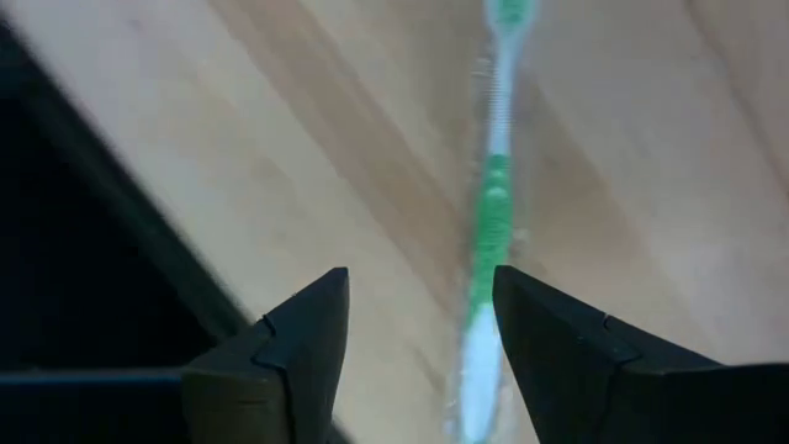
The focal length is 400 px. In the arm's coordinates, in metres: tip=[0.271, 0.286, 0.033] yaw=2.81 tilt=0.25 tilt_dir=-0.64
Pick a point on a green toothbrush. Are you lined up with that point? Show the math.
Green toothbrush: pixel (491, 234)
Going straight down, the gripper lands at: (447, 243)
Offset right in the picture: about 0.015 m
Offset up in the picture: about 0.004 m
Picture right, in the arm's axes = (cos(yaw), sin(yaw)) = (cos(2.81), sin(2.81)) = (-0.946, 0.326)
Picture up, in the arm's axes = (-sin(yaw), cos(yaw)) = (-0.326, -0.946)
Move = offset right * picture right + offset up * picture up = 0.015 * (-0.946, 0.326) + 0.004 * (-0.326, -0.946) = (-0.015, 0.001) m
Target = tip + move = (0.271, 0.286) + (-0.015, 0.001) = (0.256, 0.287) m
Length of the move = sqrt((-0.015)^2 + 0.001^2) = 0.015 m
Lined up (within 0.02 m)? 0.015 < 0.02, so yes
